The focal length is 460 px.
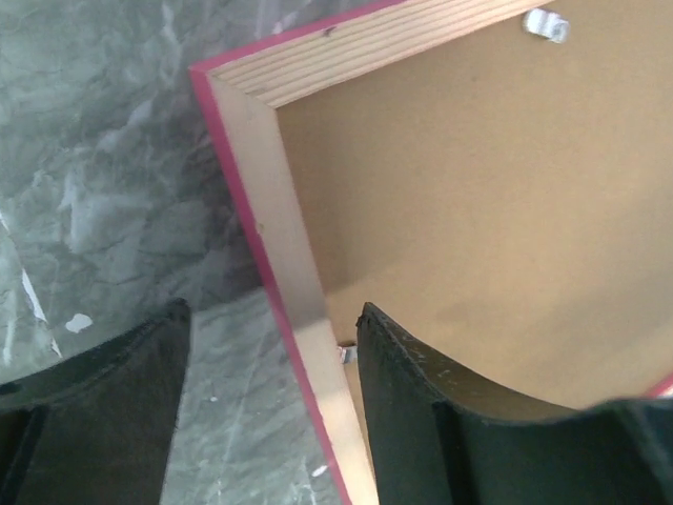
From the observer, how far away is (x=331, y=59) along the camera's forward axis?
124 mm

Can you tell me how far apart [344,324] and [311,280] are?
28mm

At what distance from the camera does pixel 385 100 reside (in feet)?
0.474

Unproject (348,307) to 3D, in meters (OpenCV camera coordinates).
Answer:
(0.004, 0.021, 0.171)

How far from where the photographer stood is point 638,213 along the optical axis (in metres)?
0.254

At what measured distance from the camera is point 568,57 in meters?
0.178

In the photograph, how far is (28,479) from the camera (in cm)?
5.5

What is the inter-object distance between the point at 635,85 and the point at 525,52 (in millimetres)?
74

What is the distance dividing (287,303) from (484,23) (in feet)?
0.362

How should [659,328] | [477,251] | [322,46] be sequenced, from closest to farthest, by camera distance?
1. [322,46]
2. [477,251]
3. [659,328]

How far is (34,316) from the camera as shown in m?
0.123

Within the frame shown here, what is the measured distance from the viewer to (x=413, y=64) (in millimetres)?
145

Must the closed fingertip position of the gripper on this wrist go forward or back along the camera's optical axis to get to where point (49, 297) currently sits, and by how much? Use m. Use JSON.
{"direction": "back", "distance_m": 0.024}

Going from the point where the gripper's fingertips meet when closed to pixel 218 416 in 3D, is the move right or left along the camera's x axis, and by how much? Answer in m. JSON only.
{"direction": "left", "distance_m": 0.026}

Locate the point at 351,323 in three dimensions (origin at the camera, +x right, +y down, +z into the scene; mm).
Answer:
(5, 27, 175)

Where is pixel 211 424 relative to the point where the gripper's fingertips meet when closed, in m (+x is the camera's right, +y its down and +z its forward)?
(-0.028, 0.049, 0.026)

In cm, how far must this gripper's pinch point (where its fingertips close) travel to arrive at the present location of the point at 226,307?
2.0

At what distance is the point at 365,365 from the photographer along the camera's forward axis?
128 mm

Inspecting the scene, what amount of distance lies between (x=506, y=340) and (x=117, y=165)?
0.650 feet

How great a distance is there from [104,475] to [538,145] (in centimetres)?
18.6

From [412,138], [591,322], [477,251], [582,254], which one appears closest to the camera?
[412,138]

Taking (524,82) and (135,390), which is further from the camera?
(524,82)

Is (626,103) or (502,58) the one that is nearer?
(502,58)

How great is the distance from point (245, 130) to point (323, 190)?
1.33 inches

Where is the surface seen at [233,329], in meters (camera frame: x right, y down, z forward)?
(-0.037, 0.028, 0.162)

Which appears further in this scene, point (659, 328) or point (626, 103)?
point (659, 328)

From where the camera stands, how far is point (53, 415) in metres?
0.059
